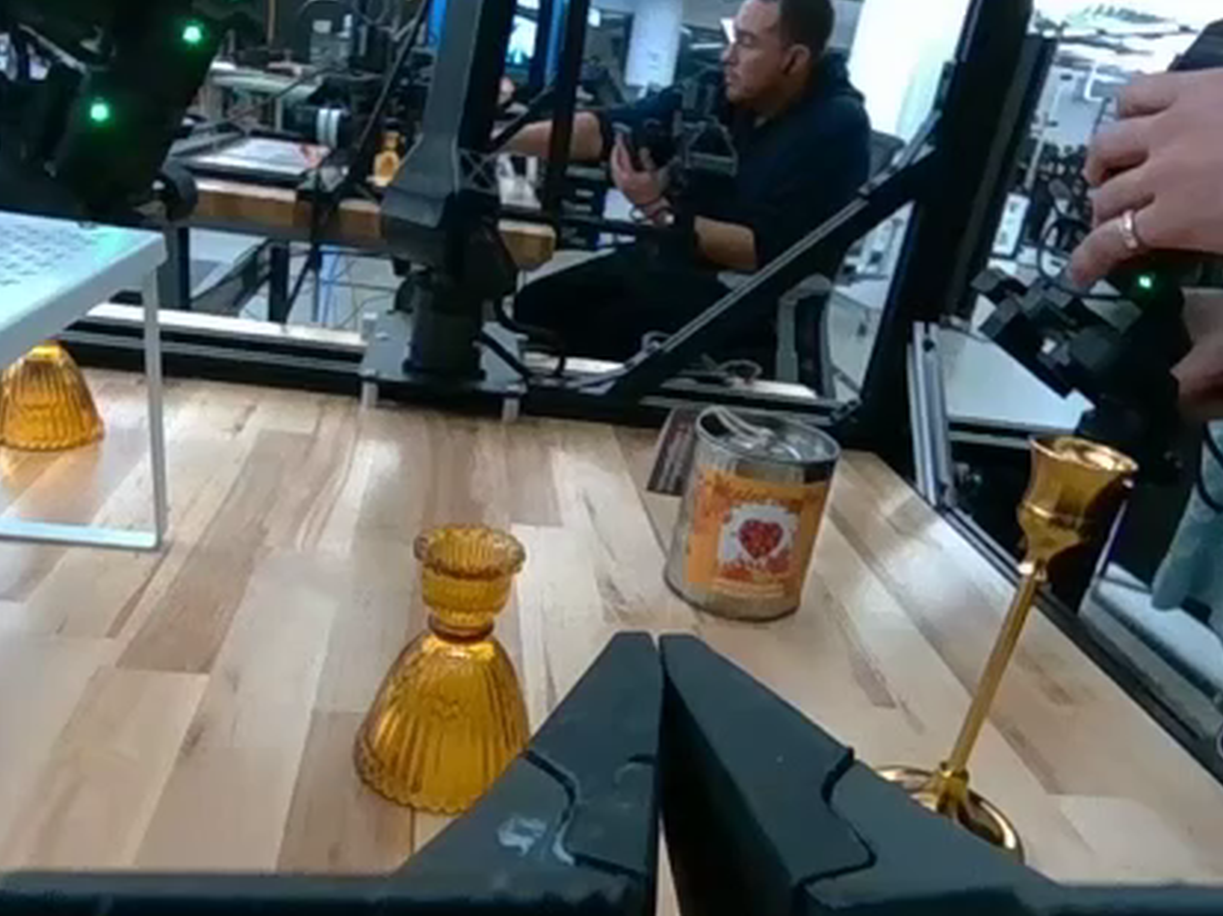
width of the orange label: 6.3 centimeters
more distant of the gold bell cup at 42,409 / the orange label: the gold bell cup
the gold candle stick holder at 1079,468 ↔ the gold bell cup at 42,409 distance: 55.9 centimeters
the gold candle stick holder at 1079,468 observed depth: 30.0 centimeters
